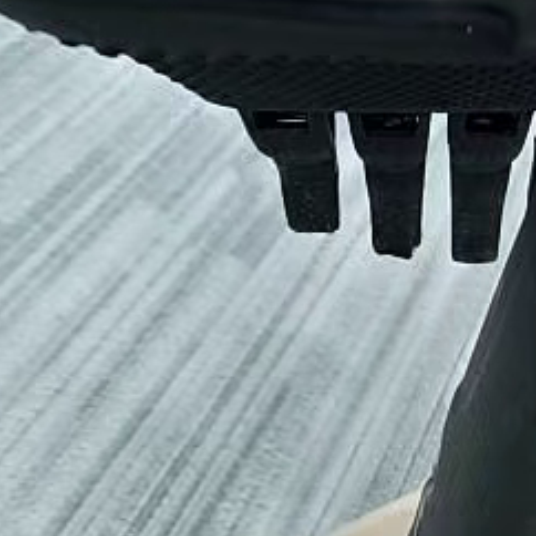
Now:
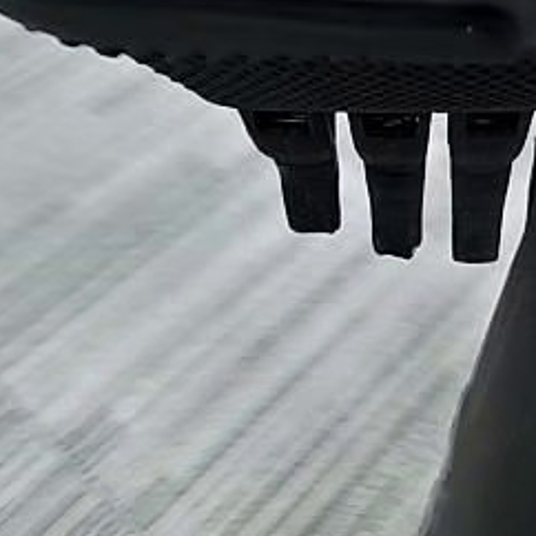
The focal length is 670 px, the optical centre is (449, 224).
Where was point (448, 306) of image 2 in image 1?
[239, 306]
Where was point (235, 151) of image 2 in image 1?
out of view
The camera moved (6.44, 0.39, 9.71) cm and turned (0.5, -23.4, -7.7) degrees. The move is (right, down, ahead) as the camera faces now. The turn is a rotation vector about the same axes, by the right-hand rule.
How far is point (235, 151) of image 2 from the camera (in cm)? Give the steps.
Match in image 1: out of view, so can't triangulate
Depth by eye ≈ 62.8 cm
